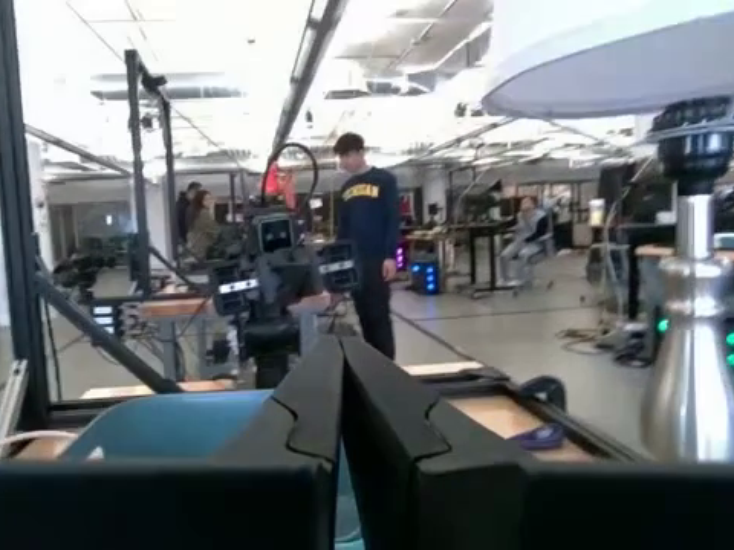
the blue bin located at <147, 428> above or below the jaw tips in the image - Below.
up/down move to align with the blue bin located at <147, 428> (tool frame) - 10.6in down.
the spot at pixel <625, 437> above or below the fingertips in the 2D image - Below.
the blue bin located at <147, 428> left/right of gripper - Left.
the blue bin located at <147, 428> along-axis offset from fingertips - 12.6in.
